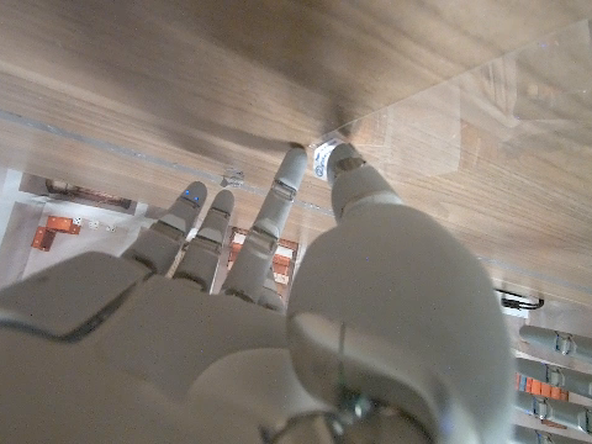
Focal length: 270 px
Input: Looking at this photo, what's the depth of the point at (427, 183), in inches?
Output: 7.3 in or so.
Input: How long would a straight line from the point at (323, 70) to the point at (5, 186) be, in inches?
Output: It comes to 21.7 in.
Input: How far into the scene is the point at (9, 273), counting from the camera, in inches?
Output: About 15.3 in from the camera.
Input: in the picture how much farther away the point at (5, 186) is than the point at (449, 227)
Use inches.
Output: 4.7 in more distance.
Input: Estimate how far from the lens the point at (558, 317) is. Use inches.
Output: It's about 31.0 in away.
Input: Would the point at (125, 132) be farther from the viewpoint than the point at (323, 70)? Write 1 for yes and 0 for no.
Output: 1
